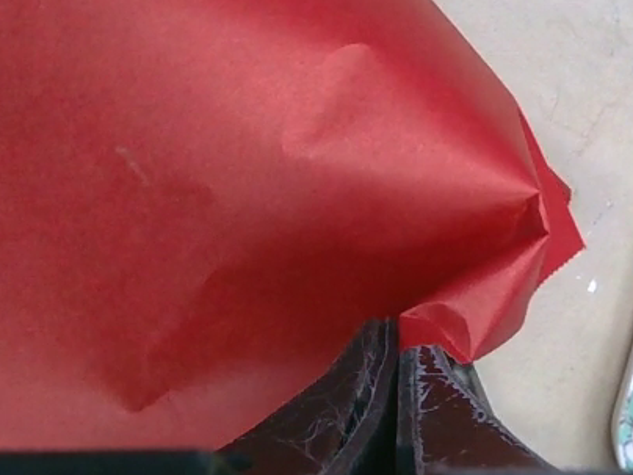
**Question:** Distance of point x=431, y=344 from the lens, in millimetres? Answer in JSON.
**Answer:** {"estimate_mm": 131}

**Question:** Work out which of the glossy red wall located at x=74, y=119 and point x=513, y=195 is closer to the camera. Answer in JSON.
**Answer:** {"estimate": "point x=513, y=195"}

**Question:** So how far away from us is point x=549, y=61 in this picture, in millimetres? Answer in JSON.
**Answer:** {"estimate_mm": 350}

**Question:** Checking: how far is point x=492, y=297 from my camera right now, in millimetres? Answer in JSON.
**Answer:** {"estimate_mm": 146}

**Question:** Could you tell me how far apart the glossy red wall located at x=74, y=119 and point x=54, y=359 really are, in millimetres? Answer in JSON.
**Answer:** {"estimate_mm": 80}

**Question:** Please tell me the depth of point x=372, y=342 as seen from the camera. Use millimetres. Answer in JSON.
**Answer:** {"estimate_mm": 124}

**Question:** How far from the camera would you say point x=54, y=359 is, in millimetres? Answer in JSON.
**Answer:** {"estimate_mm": 241}

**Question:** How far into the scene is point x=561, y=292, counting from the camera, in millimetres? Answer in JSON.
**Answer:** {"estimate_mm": 356}

